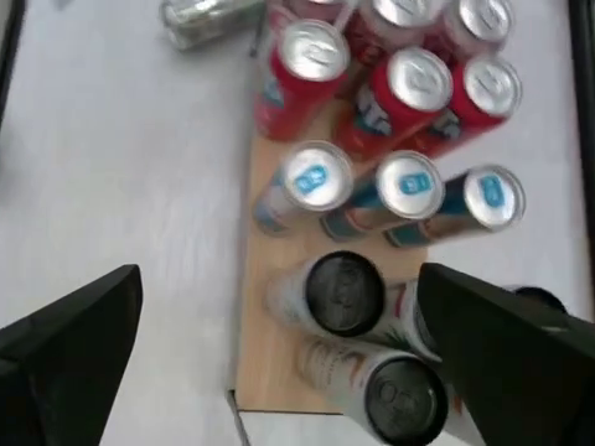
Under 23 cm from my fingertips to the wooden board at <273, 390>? No.
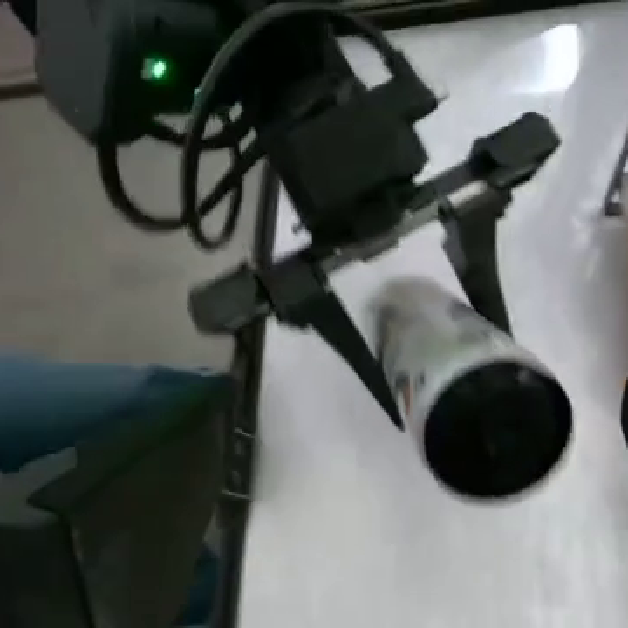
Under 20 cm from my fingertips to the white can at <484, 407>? Yes.
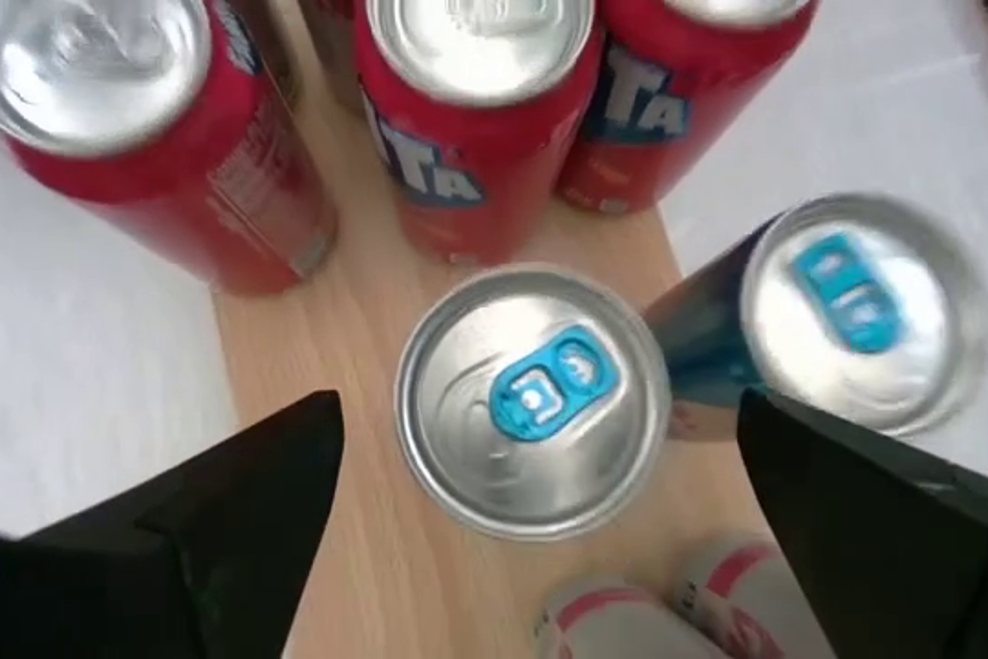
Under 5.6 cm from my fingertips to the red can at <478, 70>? No.
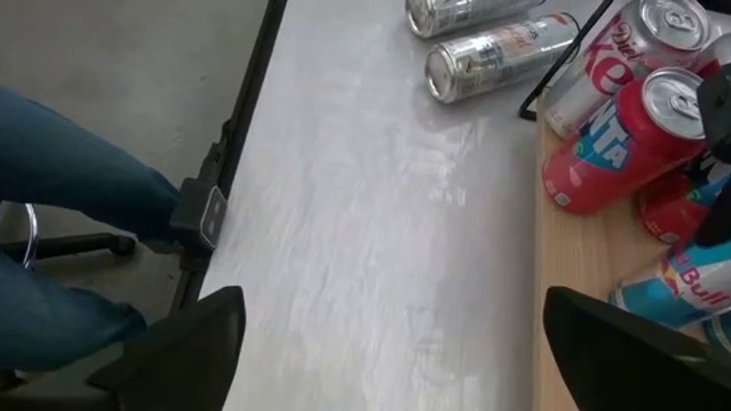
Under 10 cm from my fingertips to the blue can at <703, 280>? No.
